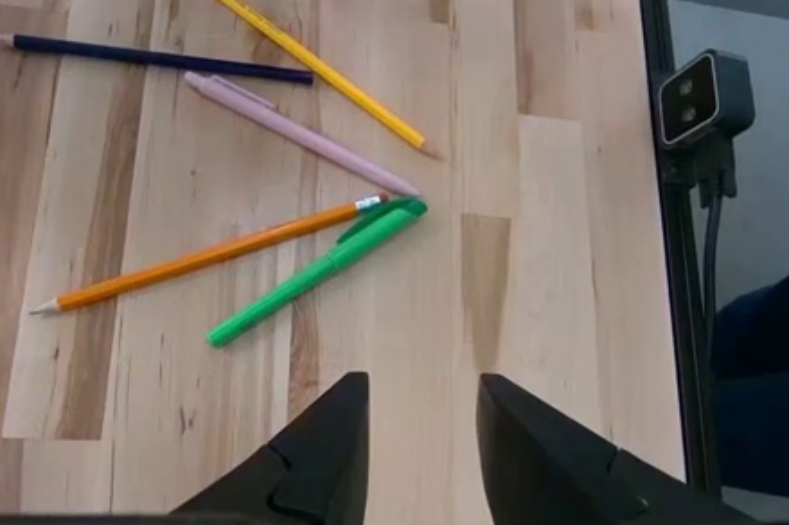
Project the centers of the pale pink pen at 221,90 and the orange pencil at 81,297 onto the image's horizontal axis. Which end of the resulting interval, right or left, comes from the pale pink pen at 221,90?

Right.

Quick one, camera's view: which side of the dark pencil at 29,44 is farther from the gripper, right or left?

Left.

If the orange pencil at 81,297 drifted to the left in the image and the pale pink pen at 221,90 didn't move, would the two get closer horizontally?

No.

